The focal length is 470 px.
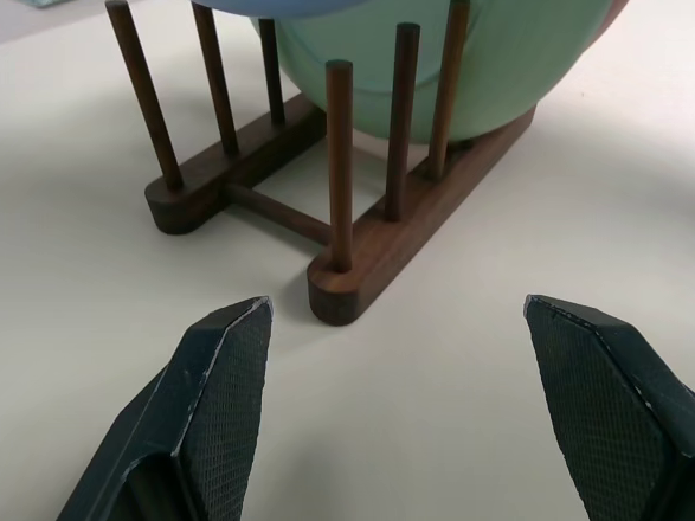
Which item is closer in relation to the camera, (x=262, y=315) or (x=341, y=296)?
(x=262, y=315)

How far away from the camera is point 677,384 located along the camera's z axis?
0.064 metres

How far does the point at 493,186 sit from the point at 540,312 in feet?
0.567

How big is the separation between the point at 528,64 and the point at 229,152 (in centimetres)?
14.7

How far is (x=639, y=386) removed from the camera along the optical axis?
0.210 ft

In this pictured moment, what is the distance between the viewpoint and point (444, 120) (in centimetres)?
20.5

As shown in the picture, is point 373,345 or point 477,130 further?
point 477,130

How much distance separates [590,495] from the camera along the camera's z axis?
0.076 meters

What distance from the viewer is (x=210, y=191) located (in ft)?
0.742

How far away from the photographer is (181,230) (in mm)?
220

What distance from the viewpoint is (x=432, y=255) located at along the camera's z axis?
8.53 inches

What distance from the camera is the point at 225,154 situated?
0.796ft

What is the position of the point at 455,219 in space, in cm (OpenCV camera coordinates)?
(5.5, -2.1, 23.6)

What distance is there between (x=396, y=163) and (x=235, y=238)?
8.4cm

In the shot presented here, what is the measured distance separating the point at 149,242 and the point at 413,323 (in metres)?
0.125

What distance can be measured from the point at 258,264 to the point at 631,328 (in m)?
0.158

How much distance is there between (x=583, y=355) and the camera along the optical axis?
0.254 ft

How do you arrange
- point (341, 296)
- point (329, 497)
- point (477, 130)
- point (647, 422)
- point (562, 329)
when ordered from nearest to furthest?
1. point (647, 422)
2. point (562, 329)
3. point (329, 497)
4. point (341, 296)
5. point (477, 130)

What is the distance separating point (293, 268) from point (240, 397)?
128mm

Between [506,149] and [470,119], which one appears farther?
[506,149]

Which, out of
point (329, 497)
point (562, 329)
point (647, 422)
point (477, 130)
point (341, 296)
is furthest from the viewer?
point (477, 130)

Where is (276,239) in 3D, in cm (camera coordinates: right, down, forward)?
(-3.3, -1.0, 22.0)

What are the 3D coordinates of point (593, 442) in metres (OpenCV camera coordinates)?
(0.040, 0.030, 0.074)
